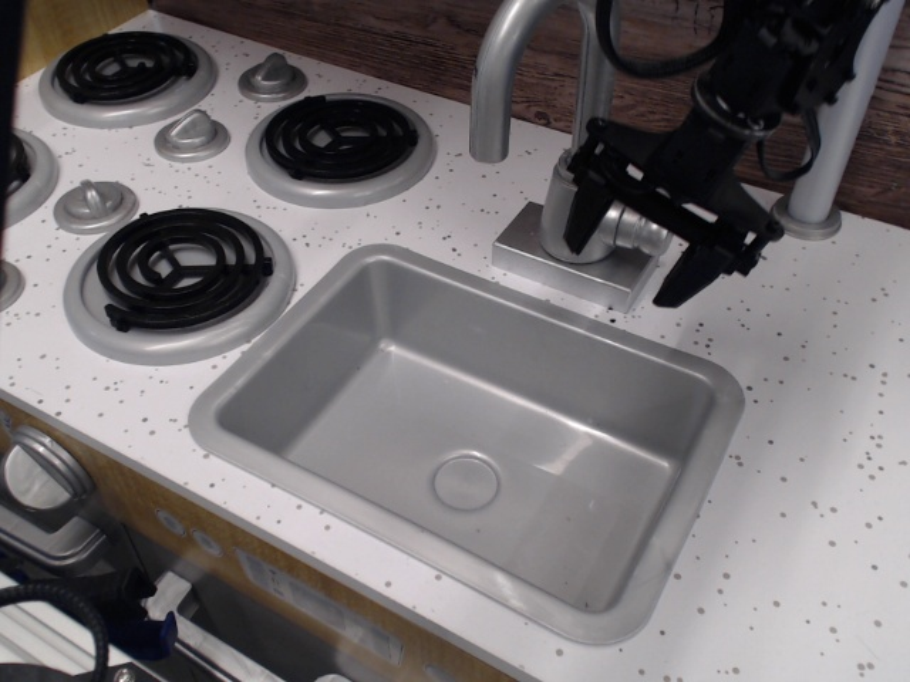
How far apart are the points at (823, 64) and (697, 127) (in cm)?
5.6
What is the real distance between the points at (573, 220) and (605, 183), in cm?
2.9
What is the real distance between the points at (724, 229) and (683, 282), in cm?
3.3
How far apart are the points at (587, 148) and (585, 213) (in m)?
0.03
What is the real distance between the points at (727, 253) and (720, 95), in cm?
7.6
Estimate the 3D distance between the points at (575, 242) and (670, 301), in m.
0.06
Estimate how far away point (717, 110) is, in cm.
35.4
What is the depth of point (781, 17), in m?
0.34
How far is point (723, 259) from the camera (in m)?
0.40
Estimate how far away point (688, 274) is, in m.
0.42
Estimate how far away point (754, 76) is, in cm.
34.3
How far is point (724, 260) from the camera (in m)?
0.40
